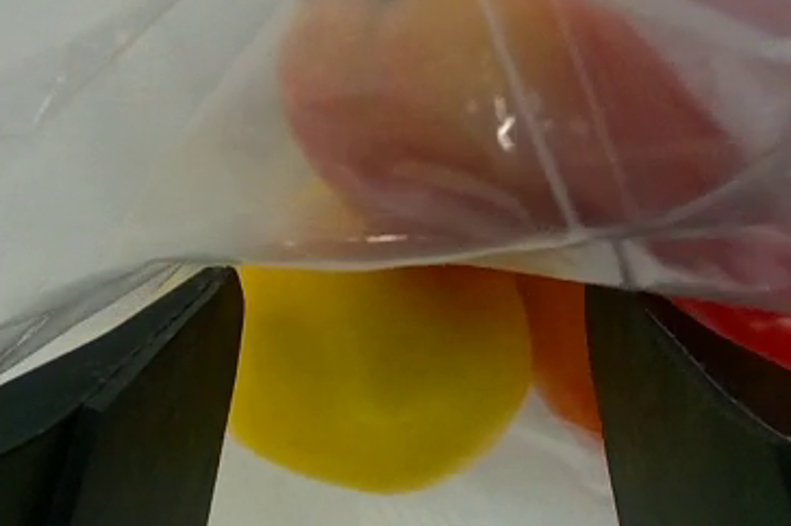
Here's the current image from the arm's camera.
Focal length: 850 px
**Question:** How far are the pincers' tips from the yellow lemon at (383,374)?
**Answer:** About 0.021 metres straight-line.

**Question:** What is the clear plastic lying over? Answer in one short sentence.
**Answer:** The clear plastic is lying over some colorful, rounded objects that look like fruit.

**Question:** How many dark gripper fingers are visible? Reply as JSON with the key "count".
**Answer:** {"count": 2}

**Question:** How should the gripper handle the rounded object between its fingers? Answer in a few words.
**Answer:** Grip gently, avoid snagging the plastic.

